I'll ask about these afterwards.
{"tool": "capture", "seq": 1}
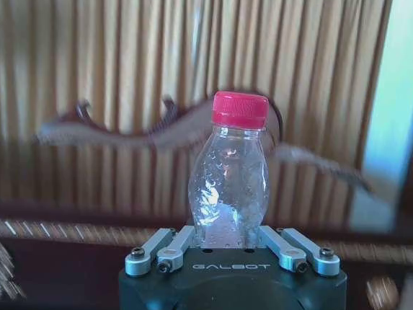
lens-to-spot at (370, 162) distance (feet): 7
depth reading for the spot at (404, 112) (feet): 6
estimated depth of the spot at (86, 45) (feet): 8
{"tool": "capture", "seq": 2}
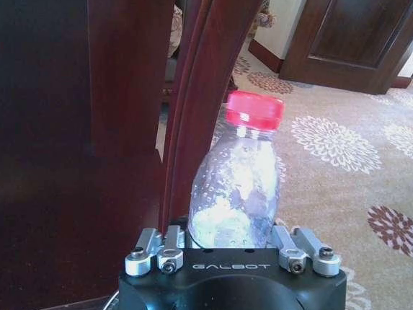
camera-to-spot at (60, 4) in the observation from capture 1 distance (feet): 7
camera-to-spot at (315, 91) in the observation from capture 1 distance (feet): 8
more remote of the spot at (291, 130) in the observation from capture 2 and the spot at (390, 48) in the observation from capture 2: spot at (390, 48) in the observation from capture 2
